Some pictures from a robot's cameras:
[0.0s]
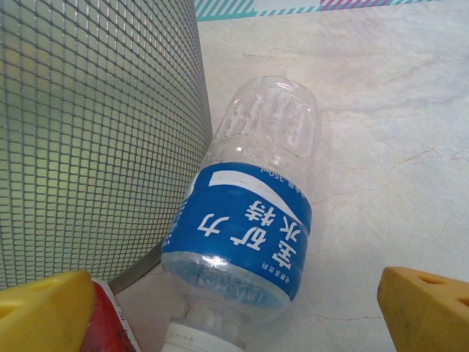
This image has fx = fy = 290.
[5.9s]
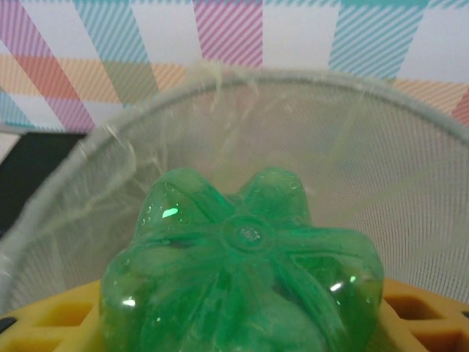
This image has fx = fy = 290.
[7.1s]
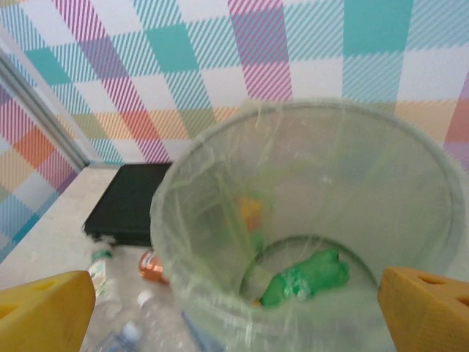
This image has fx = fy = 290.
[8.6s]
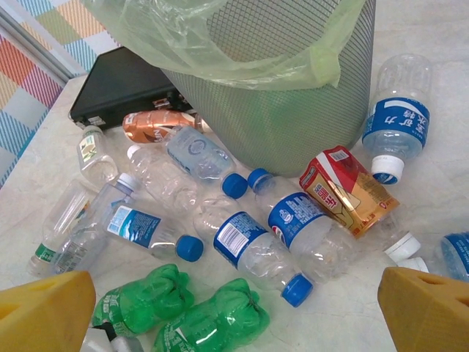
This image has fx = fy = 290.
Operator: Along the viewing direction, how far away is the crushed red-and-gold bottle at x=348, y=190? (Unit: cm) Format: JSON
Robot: {"estimate_cm": 28.9}
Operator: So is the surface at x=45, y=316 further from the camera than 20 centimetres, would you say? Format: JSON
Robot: {"estimate": false}
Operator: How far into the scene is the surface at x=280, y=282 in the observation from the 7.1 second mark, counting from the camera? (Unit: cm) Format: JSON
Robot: {"estimate_cm": 43.5}
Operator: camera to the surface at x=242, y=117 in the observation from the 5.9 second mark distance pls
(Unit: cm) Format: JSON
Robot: {"estimate_cm": 22.2}
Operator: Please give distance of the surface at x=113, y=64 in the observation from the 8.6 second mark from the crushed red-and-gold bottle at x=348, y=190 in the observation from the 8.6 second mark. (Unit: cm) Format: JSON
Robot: {"estimate_cm": 58.1}
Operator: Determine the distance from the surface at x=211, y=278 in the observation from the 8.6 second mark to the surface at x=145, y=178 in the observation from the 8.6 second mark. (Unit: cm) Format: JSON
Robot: {"estimate_cm": 17.2}
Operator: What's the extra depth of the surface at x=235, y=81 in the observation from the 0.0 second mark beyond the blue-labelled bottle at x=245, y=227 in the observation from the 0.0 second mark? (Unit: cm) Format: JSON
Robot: {"estimate_cm": 16.9}
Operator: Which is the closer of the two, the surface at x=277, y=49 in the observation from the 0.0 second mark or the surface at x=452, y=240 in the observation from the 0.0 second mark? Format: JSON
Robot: {"estimate": "surface at x=452, y=240 in the observation from the 0.0 second mark"}
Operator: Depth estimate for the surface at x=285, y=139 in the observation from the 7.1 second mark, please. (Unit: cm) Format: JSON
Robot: {"estimate_cm": 37.3}
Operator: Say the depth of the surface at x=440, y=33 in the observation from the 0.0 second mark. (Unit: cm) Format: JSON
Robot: {"estimate_cm": 28.7}
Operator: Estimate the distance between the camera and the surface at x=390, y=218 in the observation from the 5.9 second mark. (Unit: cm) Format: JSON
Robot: {"estimate_cm": 23.0}
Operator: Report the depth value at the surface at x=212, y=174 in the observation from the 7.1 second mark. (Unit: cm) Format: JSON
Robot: {"estimate_cm": 35.6}
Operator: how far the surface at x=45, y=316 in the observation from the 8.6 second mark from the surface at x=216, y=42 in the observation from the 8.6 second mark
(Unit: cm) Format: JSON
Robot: {"estimate_cm": 16.5}
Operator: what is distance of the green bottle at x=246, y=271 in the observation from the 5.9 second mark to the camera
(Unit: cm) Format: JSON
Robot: {"estimate_cm": 5.6}
